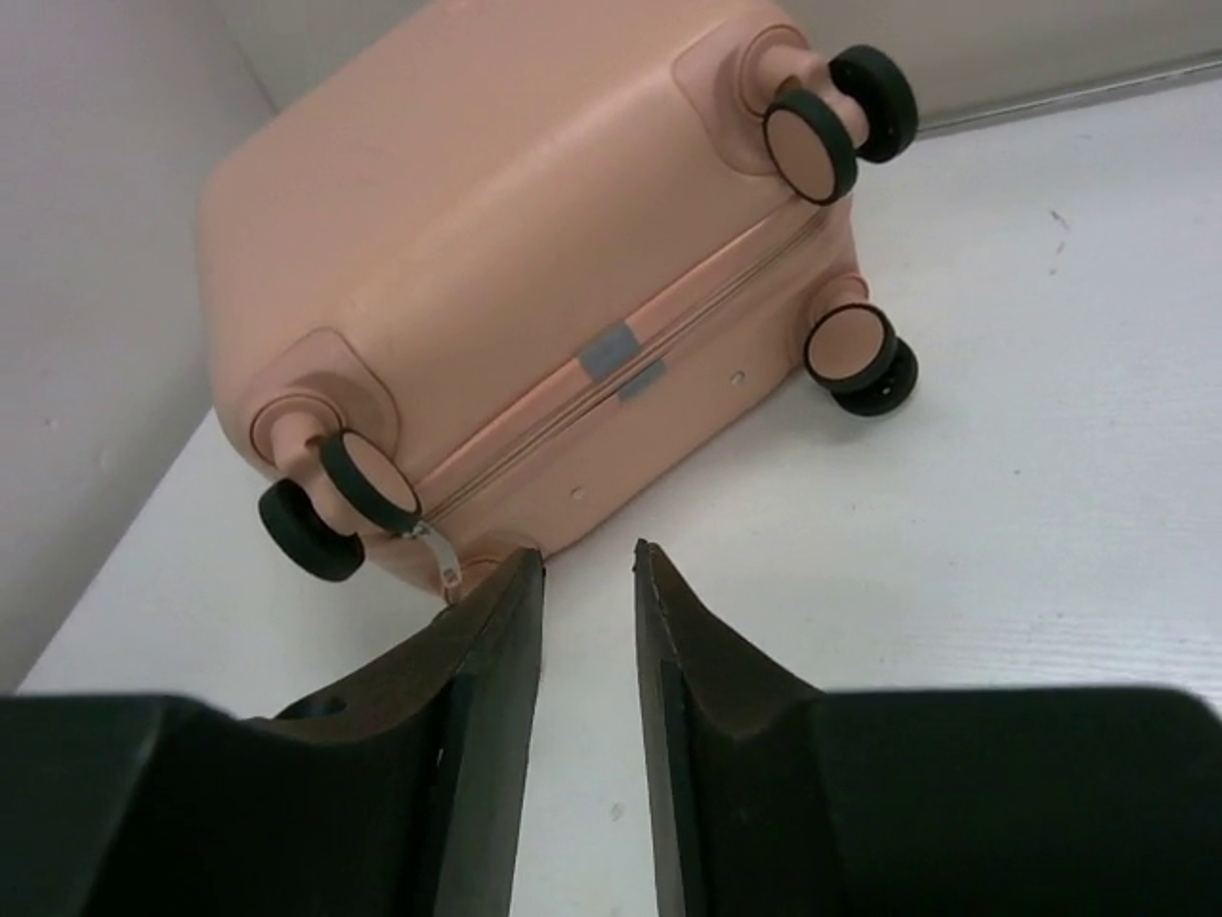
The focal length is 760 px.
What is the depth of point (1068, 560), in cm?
36.7
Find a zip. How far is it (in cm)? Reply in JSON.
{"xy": [728, 295], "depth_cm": 41.0}
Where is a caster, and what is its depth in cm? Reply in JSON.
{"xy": [329, 554], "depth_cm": 33.5}
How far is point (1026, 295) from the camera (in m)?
0.47
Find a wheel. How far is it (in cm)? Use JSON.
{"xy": [867, 75], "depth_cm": 33.1}
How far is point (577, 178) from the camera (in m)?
0.36
